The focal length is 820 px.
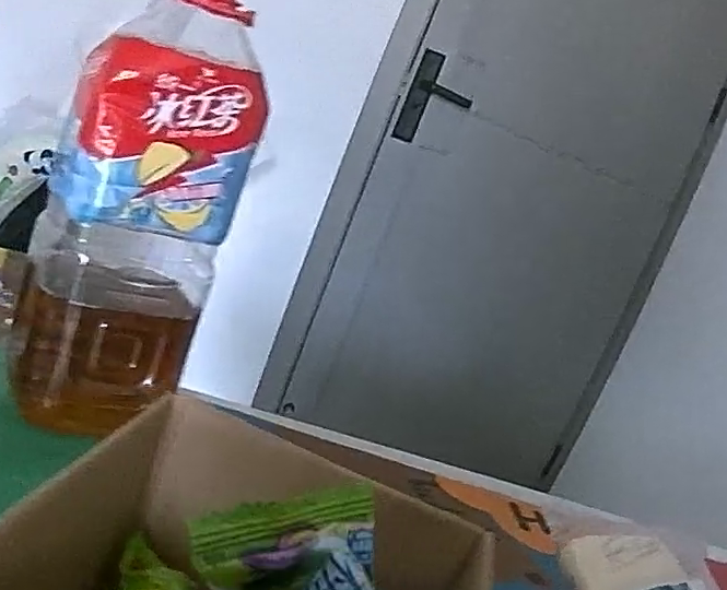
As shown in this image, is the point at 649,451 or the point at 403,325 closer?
the point at 649,451

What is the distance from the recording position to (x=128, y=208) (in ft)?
1.441

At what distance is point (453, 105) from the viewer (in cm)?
196.5

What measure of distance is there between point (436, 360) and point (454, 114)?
2.123 feet

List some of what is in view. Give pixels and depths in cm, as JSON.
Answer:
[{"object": "open cardboard box", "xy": [49, 528], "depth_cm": 25.8}]

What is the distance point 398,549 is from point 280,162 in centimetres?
169.8

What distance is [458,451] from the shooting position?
7.339ft

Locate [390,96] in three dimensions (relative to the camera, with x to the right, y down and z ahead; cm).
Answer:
(6.7, -48.5, 194.3)

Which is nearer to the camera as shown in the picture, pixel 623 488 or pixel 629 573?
pixel 629 573

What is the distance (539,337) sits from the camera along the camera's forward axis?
2158mm

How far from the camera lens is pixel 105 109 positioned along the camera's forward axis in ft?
1.389

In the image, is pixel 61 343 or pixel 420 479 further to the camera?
pixel 420 479

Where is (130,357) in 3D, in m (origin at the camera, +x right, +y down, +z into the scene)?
(-0.140, 0.036, 0.475)

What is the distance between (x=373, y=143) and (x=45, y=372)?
5.207ft

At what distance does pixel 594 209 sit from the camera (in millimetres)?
2070

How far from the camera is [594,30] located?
193.9 cm

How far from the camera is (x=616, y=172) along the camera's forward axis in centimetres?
205.0

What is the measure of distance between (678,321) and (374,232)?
79.6cm
